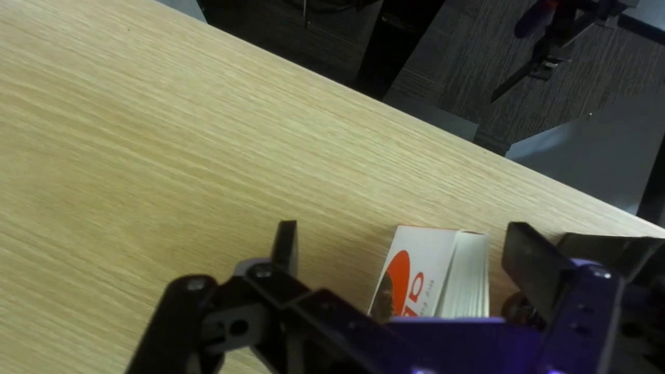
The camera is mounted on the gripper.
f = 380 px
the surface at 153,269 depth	24.5 cm
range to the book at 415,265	18.4 cm
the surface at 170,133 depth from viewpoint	25.4 cm
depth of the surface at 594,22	33.4 cm
